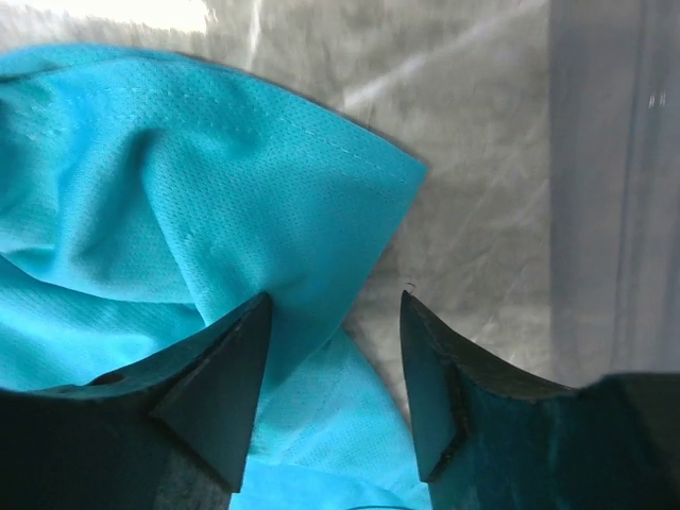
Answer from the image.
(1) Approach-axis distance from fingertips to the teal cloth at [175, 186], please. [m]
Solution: 0.012 m.
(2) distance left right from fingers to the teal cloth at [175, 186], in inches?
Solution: 1.8 in left, more or less.
